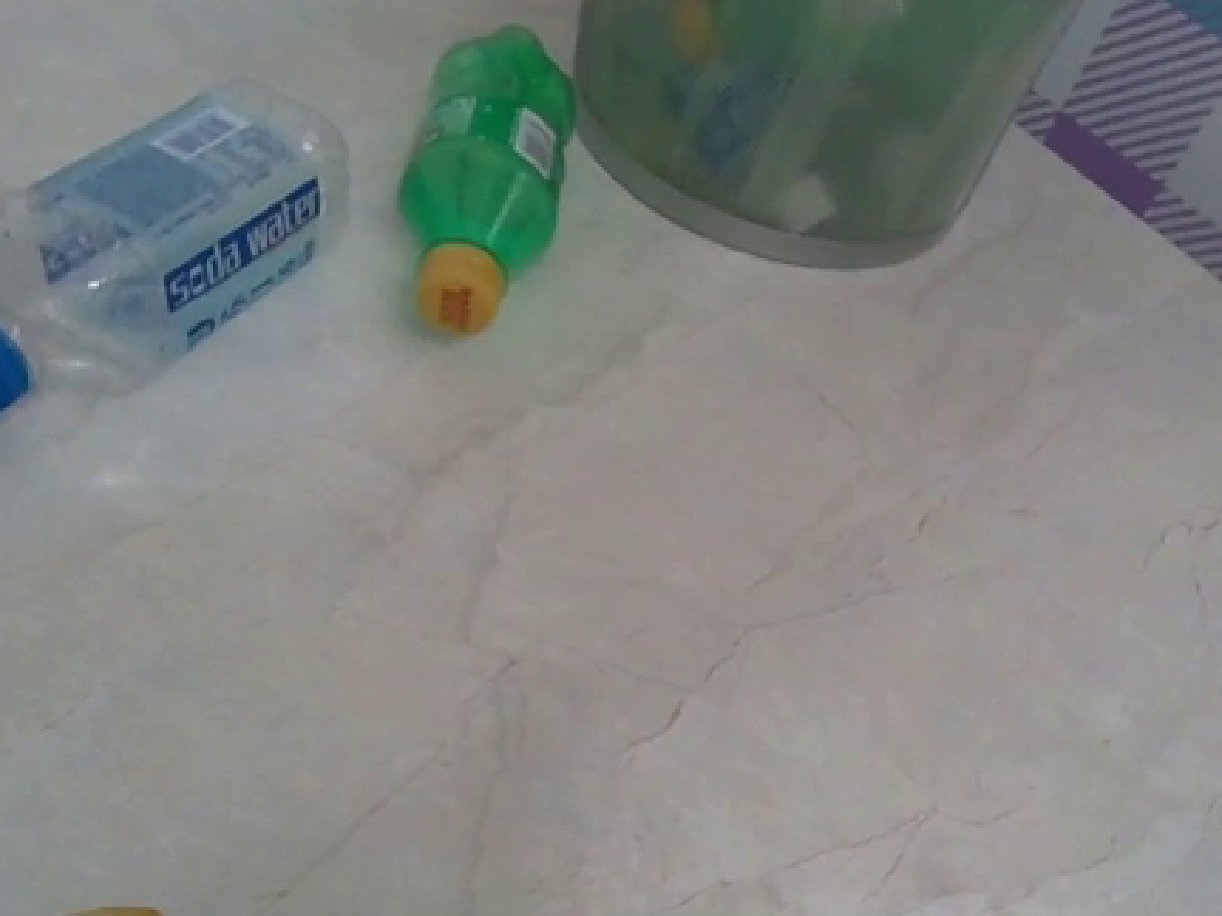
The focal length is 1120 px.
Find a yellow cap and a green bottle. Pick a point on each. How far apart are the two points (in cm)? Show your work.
Yellow cap: at (457, 276), depth ≈ 39.1 cm
Green bottle: at (483, 171), depth ≈ 40.9 cm
Offset across the image ≈ 4.4 cm
Depth offset = 40.9 − 39.1 = 1.8 cm
Distance = √(offset across the image² + depth offset²) = √(4.4² + 1.8²) = 4.8 cm
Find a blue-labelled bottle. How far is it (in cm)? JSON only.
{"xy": [111, 265], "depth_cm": 33.9}
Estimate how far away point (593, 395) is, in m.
0.434
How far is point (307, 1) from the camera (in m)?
0.551
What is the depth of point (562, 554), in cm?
38.2
